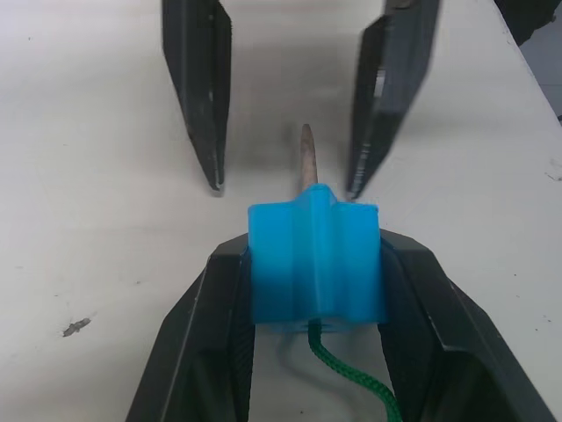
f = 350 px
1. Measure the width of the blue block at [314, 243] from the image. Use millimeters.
29
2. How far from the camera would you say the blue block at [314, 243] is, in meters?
0.075
